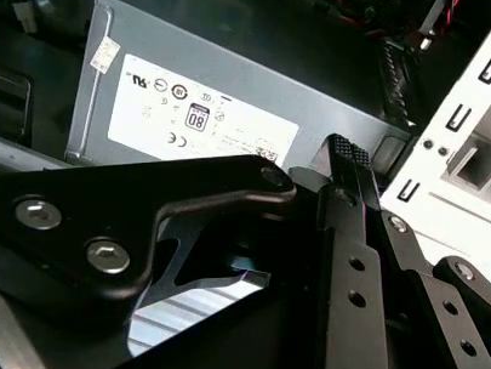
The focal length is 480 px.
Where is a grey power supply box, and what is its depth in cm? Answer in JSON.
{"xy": [204, 67], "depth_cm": 19.8}
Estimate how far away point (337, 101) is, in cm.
20.3
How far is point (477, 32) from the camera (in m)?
0.184
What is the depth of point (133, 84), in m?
0.204
